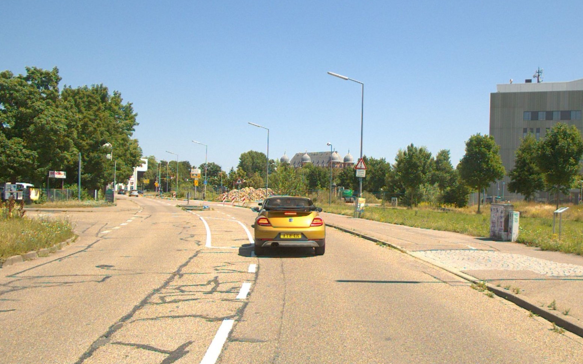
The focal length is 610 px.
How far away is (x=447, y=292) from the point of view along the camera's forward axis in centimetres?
967

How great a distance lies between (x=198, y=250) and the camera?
16.9 m

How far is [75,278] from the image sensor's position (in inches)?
458

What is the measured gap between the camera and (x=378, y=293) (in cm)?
958

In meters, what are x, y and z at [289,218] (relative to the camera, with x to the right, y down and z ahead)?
(-0.04, 0.83, 14.37)

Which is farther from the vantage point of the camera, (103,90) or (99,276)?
(103,90)

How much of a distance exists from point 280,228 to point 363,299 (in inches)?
220

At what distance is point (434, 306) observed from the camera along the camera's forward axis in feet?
27.6

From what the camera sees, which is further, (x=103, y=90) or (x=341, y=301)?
(x=103, y=90)

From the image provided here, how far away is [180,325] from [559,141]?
40.3 m

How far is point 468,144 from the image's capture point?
5431cm

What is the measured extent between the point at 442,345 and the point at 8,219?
74.7 ft

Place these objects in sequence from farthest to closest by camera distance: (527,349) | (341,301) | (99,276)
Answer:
1. (99,276)
2. (341,301)
3. (527,349)

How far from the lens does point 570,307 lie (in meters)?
7.79

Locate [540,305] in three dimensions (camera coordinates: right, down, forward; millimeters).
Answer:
(3357, 1595, 8004)

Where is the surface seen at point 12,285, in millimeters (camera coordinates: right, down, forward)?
(-4842, 1724, 10804)

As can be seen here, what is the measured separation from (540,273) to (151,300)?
7.21 m

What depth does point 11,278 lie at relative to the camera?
11.6 metres

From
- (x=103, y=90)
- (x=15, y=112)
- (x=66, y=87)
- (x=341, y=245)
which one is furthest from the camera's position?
(x=103, y=90)

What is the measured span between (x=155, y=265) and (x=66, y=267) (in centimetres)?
184

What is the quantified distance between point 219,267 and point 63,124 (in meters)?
35.0

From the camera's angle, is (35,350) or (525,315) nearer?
(35,350)

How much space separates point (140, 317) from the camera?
7806 mm
